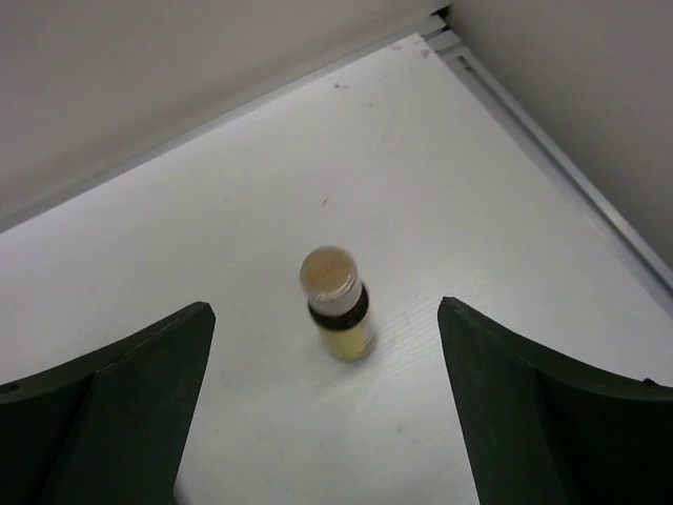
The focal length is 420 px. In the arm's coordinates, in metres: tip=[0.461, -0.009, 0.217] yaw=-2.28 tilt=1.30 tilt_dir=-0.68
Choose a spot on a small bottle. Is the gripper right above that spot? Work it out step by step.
Small bottle: pixel (338, 295)
Where the gripper would land: (364, 382)
Offset right in the image ≈ -0.001 m
Offset up in the image ≈ 0.021 m
Image right, in the arm's axes = (cos(yaw), sin(yaw)) = (cos(-2.28), sin(-2.28)) = (-0.651, -0.759)
Image up, in the arm's axes = (-sin(yaw), cos(yaw)) = (0.759, -0.651)
Move = offset right * image right + offset up * image up = -0.001 * (-0.651, -0.759) + 0.021 * (0.759, -0.651) = (0.017, -0.013) m
Goal = tip + move = (0.461, -0.009) + (0.017, -0.013) = (0.478, -0.022) m
Length of the move = sqrt(0.017^2 + (-0.013)^2) = 0.021 m
Lined up (within 0.02 m)? 0.021 >= 0.02, so no
